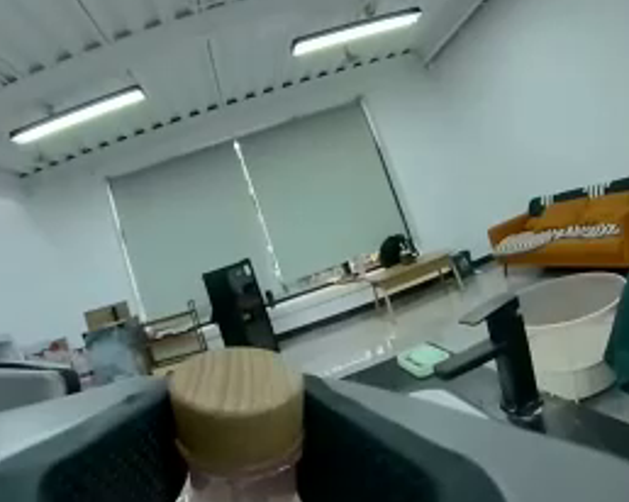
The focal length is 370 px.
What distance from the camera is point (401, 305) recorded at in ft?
14.131

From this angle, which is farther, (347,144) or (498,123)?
(347,144)

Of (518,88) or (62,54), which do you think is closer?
(62,54)

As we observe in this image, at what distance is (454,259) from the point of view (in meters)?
4.313

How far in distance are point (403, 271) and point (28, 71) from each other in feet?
13.163

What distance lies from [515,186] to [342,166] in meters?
2.113

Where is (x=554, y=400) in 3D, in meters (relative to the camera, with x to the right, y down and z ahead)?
(0.390, 0.246, 0.553)

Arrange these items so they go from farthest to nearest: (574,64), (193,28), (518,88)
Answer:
(518,88) > (574,64) > (193,28)

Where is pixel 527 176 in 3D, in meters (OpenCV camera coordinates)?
(2.411, -0.765, 3.924)

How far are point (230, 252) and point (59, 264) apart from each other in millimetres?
2277

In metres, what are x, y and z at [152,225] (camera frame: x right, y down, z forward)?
(-2.034, -0.292, 4.342)

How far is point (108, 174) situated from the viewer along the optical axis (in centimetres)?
413.8

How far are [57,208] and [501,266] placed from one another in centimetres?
564.0

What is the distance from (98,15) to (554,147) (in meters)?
4.184

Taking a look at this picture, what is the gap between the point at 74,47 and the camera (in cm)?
205.0

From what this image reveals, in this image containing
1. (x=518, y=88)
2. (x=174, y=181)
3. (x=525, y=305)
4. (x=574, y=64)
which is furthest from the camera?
(x=174, y=181)

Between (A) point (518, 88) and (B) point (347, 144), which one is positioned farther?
(B) point (347, 144)

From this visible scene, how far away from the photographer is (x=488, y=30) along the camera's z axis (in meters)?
3.479

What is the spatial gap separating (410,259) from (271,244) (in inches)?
65.99

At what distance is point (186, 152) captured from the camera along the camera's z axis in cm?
433.0

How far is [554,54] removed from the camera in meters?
2.905

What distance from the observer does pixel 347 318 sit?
14.670 ft

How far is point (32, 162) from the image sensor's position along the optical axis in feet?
11.827
